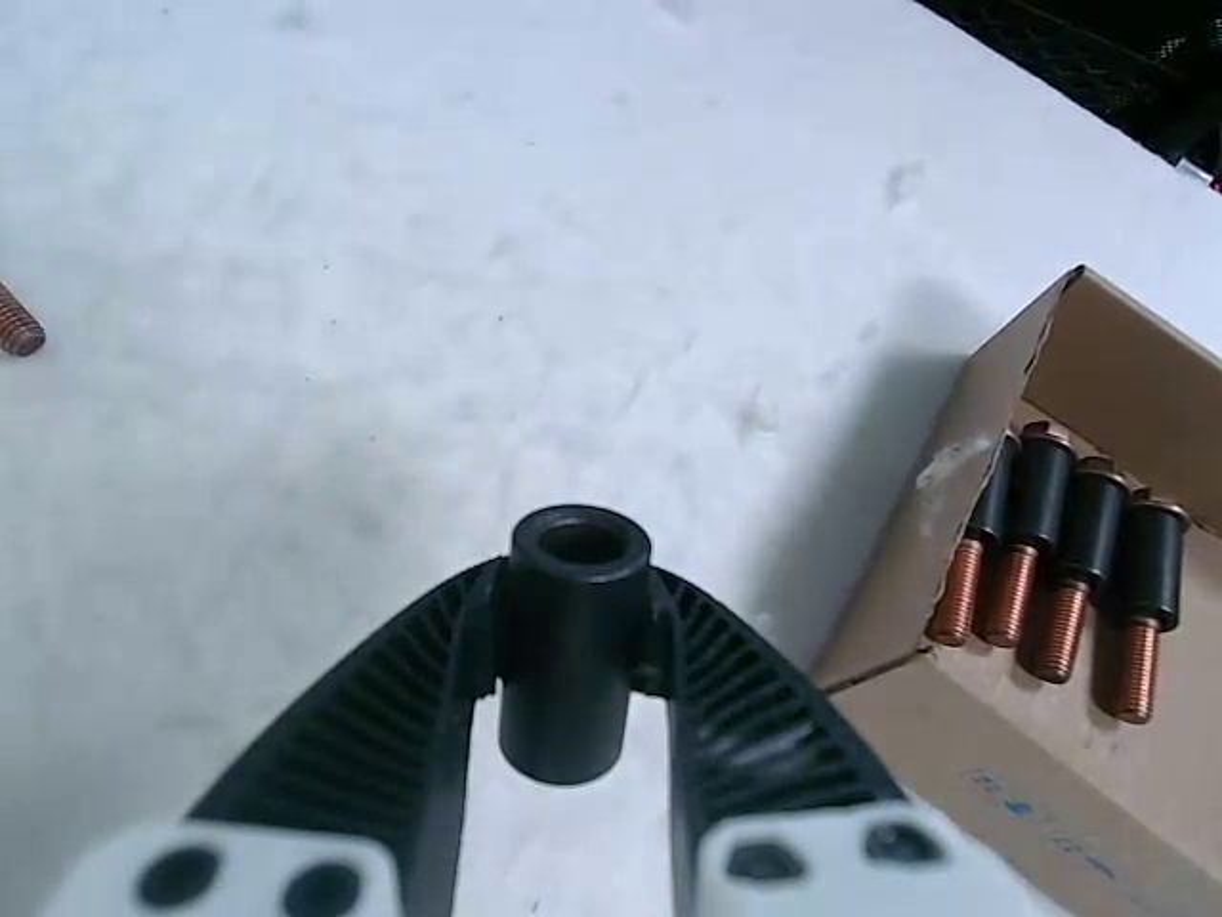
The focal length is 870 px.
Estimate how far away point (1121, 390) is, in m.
0.272
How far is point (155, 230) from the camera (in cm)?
23.5
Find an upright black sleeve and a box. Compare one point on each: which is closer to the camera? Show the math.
Upright black sleeve: pixel (569, 652), depth ≈ 12.1 cm
Box: pixel (993, 767), depth ≈ 19.1 cm
Comparison: 12.1 < 19.1
Closer to the camera: upright black sleeve
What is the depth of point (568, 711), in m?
0.125
